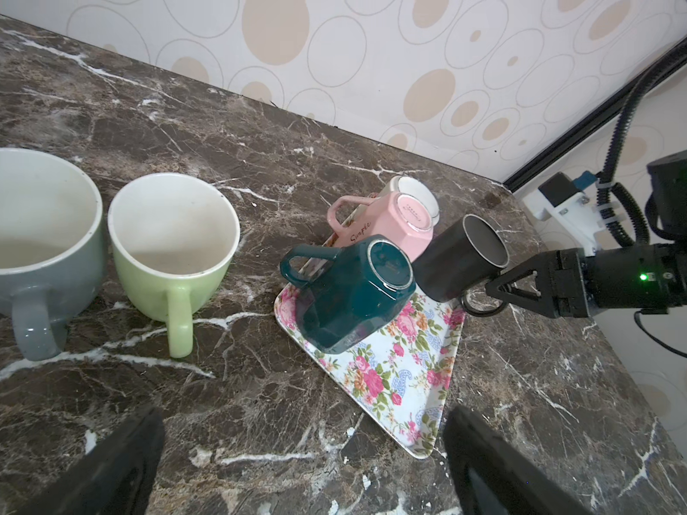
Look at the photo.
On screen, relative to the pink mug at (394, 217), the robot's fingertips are lower.
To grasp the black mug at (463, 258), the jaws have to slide right.
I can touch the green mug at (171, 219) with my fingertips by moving 4.1 inches to the left, 0.3 inches up and 6.5 inches forward.
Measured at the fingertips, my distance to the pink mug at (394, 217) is 9.2 inches.
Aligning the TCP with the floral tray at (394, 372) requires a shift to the right.
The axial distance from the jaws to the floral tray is 7.0 inches.
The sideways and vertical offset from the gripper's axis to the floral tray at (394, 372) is 4.2 inches to the right and 6.8 inches down.
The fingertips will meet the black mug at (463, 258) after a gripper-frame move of 8.1 inches to the right, 3.1 inches down and 10.4 inches forward.
